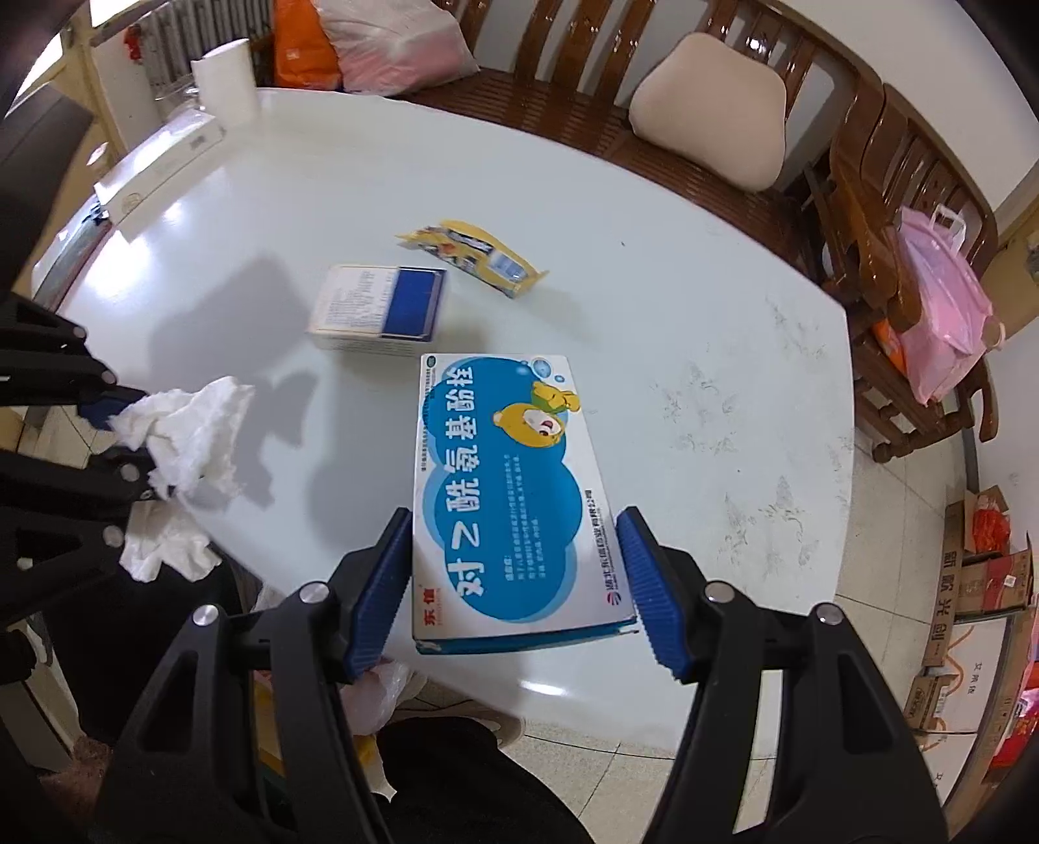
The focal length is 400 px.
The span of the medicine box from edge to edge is 6 cm.
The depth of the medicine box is 12 cm.
